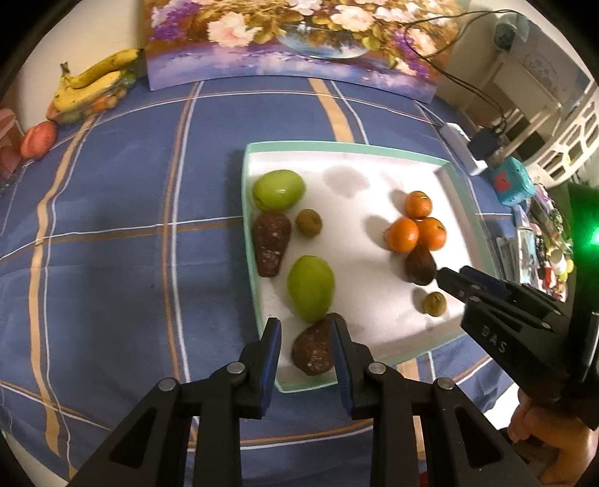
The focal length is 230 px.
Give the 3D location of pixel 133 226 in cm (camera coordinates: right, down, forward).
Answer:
(-17.5, -3.8, 18.8)

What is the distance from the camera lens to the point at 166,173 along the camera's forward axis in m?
0.211

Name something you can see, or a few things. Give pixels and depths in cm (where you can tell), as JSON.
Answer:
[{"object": "small brownish-green fruit", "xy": [434, 302], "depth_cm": 20.2}, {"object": "red fruit", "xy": [37, 138]}, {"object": "dark brown avocado", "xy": [316, 347], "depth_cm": 16.3}]

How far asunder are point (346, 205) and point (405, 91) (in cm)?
37.2

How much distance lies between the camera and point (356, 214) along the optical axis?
23.7 cm

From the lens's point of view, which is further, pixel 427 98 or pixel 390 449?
pixel 427 98

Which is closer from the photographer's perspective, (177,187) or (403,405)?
(403,405)

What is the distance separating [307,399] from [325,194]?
201 millimetres

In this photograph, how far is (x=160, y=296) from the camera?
17.6 cm

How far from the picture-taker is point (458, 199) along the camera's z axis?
270 millimetres

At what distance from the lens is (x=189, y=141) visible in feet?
0.747

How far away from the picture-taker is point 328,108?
285 millimetres

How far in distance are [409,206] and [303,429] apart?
253mm

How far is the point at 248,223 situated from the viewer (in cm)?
18.5

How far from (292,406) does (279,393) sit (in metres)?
0.016

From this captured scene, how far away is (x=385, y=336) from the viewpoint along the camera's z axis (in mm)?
203

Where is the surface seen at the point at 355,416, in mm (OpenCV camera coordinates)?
(18, 51, 63)
